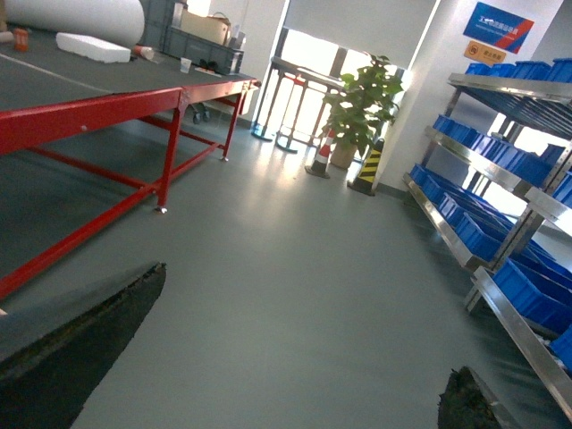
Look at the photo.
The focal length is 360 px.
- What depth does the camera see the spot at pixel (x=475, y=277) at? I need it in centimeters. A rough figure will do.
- 218 cm.
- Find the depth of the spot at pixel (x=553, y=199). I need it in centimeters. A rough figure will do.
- 180 cm.
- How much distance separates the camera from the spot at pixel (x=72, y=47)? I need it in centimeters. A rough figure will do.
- 181 cm.
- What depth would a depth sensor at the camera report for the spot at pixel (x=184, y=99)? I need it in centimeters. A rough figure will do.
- 193 cm.
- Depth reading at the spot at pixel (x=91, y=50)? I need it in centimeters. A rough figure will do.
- 181 cm.
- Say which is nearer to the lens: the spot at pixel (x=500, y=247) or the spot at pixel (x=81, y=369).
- The spot at pixel (x=81, y=369).
